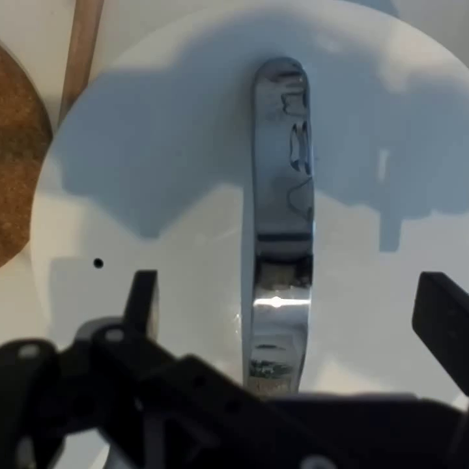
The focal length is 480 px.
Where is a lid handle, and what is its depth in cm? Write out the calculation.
Location: (282, 209)
Endpoints: (252, 225), (312, 226)
Size in pixels = √((312 - 252)² + (226 - 225)²) = 60 px
Real size ≈ 2.1 cm
Distance = focal length · real size / size in pixels = 480 · 2.1 / 60 = 16.8 cm
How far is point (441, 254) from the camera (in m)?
0.198
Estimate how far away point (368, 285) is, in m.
0.202
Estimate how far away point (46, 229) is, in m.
0.195
